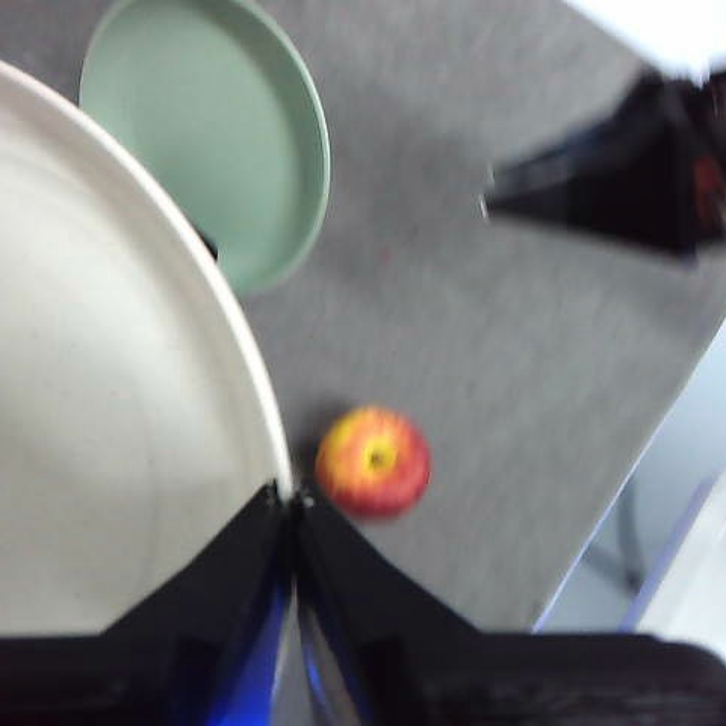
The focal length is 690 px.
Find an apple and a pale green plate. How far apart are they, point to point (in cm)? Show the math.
Apple: pixel (372, 454), depth ~ 43.2 cm
Pale green plate: pixel (201, 83), depth ~ 44.4 cm
Offset in the image plane ~ 26.1 cm
Depth offset = 44.4 - 43.2 = 1.2 cm
Straight-line distance = sqrt(offset in the image plane**2 + depth offset**2) = sqrt(26.1**2 + 1.2**2) = 26.1 cm
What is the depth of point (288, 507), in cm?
11.8
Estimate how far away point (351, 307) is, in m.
0.544
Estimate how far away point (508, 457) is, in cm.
51.1
